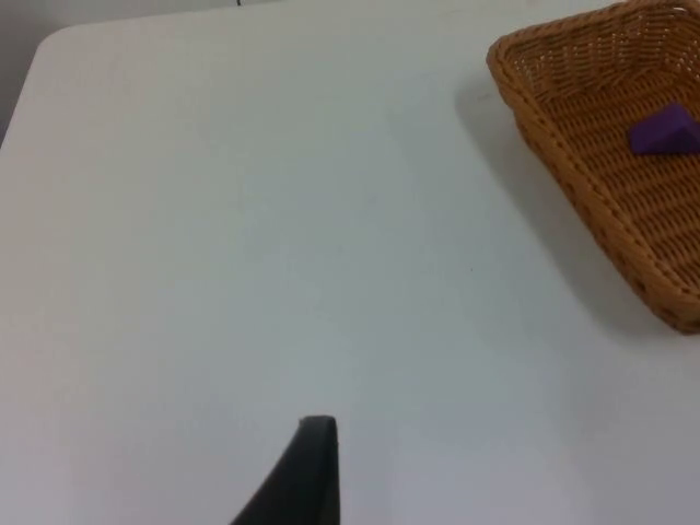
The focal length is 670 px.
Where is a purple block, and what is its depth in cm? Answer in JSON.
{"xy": [667, 131], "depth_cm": 51.3}
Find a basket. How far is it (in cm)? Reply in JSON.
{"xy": [580, 77], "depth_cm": 57.6}
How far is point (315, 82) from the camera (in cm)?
63.3
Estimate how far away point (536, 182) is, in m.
0.530
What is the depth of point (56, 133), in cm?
61.1
